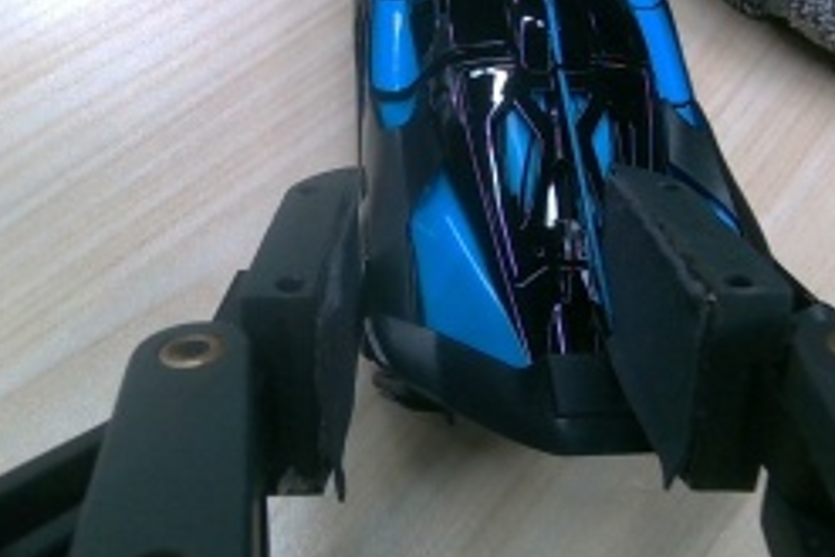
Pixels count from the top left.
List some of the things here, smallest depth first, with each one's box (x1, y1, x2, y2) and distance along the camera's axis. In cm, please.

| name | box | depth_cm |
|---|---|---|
| black plastic object | [605, 169, 798, 489] | 8.2 |
| black plastic object | [368, 314, 649, 456] | 10.4 |
| black plastic object | [656, 101, 771, 257] | 12.6 |

